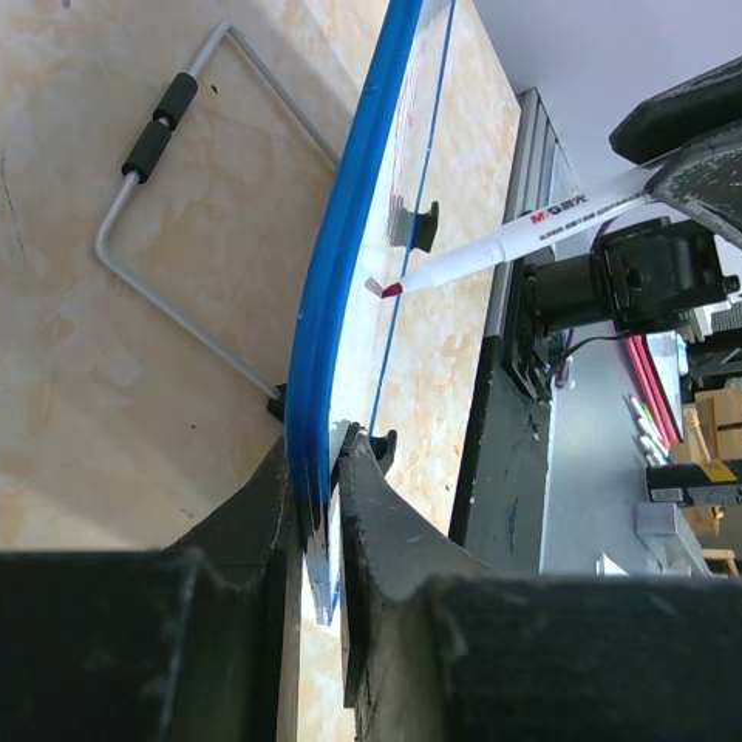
What direction, left or right, puts the gripper in line with the black grip seen at <155, 138>? left
What's the lateral misalignment of the marker seen at <622, 194> relative to the jaws? right by 79 millimeters
